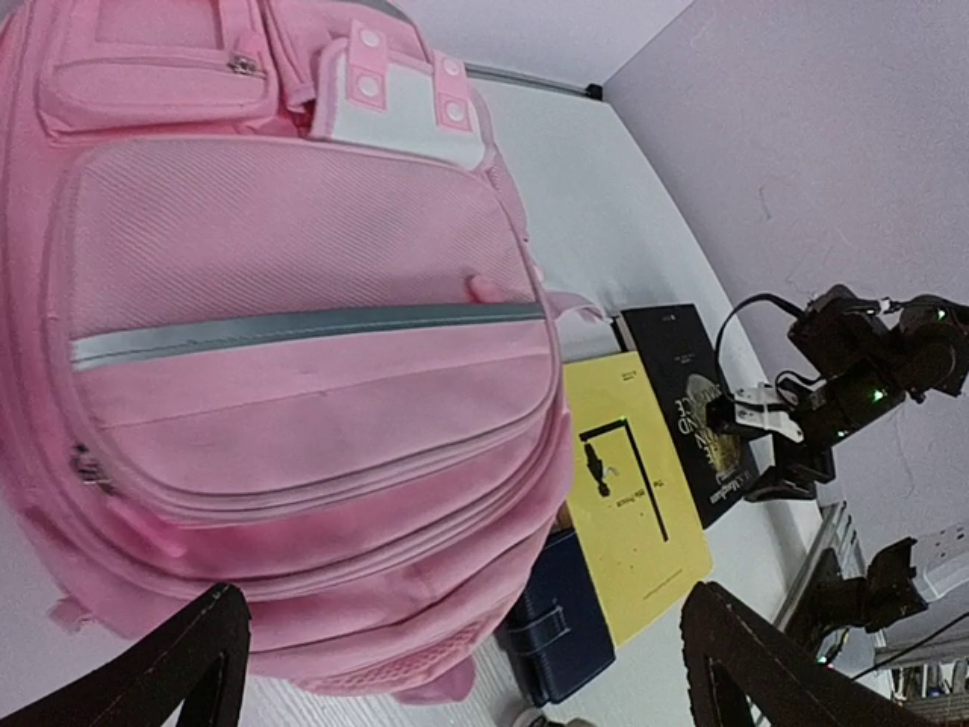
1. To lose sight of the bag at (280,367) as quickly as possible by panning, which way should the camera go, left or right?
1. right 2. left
1
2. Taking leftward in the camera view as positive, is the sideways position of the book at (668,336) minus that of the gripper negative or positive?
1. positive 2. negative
2
